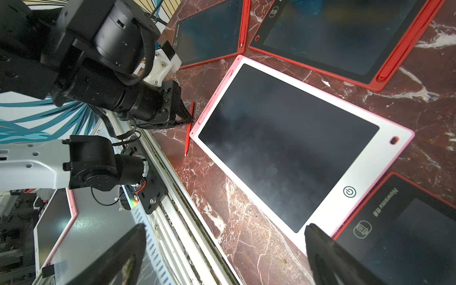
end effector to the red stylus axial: 11.7 inches.
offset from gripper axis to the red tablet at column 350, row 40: Right 7.2 inches, up 4.2 inches.
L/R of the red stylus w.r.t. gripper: Left.
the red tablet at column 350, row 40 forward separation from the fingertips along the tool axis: 8.2 inches.
